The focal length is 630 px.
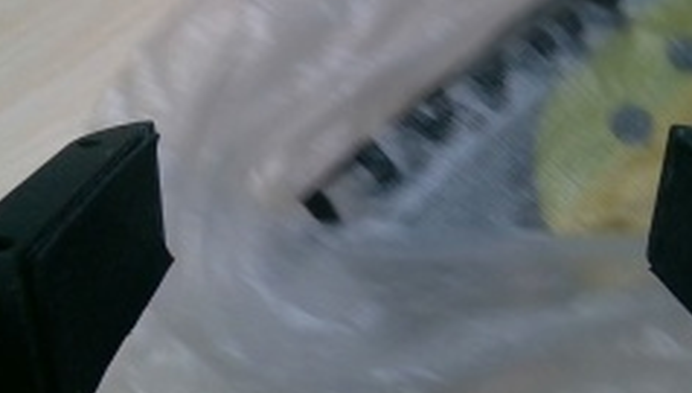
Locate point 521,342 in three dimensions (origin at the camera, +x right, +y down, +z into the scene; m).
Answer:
(0.056, 0.046, 0.200)

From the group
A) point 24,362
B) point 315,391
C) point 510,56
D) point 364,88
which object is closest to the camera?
point 24,362

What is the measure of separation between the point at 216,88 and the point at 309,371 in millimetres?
109

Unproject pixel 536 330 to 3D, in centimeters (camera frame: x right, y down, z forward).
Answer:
(6.0, 4.2, 20.0)

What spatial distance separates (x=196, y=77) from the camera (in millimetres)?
240

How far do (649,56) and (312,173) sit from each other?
0.117m

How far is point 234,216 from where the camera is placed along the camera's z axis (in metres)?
0.225

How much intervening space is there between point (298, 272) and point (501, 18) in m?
0.126

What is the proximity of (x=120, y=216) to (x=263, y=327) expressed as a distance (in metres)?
0.131

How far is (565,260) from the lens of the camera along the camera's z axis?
0.195 m

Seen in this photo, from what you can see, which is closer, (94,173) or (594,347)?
(94,173)

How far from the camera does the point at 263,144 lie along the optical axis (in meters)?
0.232

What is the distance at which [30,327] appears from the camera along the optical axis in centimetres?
7.1

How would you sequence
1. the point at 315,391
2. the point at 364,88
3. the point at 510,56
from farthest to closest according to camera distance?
the point at 364,88 → the point at 315,391 → the point at 510,56

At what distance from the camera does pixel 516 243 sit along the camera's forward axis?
7.57 inches

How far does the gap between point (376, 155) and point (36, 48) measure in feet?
0.507

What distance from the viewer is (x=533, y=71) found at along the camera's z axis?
0.184 meters

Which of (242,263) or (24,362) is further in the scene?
(242,263)

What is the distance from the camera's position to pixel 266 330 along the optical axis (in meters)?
0.213

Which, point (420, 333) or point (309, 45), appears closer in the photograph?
point (420, 333)

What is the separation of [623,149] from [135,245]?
149 mm

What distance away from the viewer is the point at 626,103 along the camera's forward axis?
0.186m

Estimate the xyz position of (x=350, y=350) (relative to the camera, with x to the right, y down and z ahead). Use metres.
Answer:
(0.002, 0.049, 0.207)
